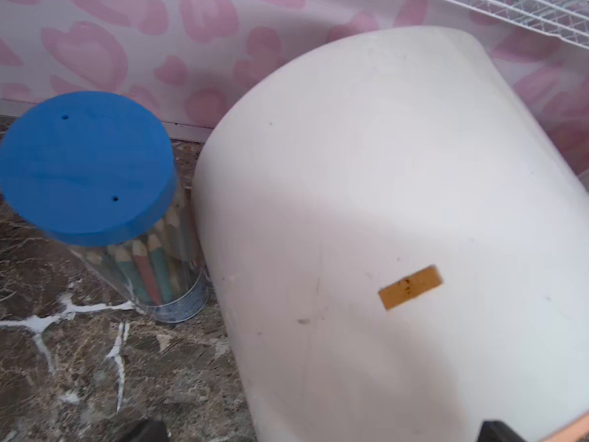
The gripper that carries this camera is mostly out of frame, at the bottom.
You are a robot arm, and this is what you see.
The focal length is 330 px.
In the tool frame, the up-or-down offset from the tool line to the blue-lidded pencil tube is 51 mm up.
The lateral offset of the blue-lidded pencil tube from the gripper fingertips is 103 mm to the left.
